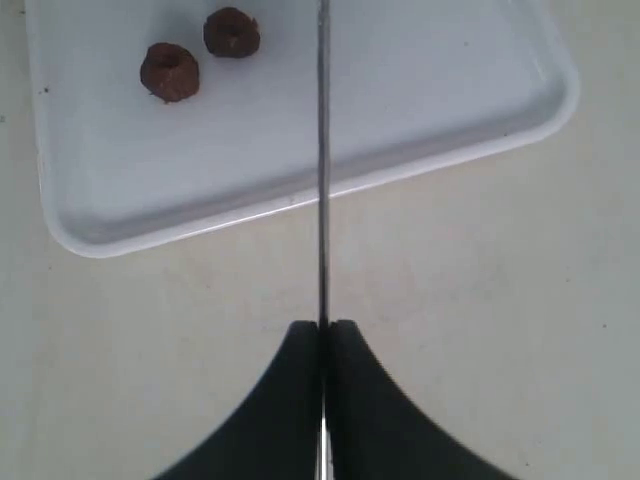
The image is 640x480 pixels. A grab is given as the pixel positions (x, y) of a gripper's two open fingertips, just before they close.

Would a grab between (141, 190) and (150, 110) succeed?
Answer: No

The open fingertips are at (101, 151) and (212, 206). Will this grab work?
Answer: No

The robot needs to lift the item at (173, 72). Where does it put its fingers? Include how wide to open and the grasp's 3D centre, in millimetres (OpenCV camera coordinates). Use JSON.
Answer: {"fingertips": [[124, 58], [231, 105]], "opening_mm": 65, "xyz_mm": [-72, -71, 254]}

